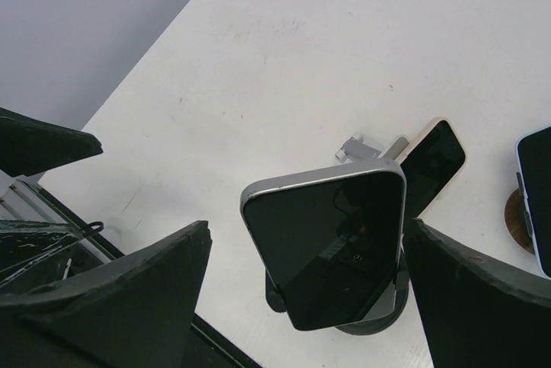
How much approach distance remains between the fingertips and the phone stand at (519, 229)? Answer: Ignoring sideways offset, the phone stand at (519, 229) is ahead of the fingertips along the gripper's axis by 11.7 cm.
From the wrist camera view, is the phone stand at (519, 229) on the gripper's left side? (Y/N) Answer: N.
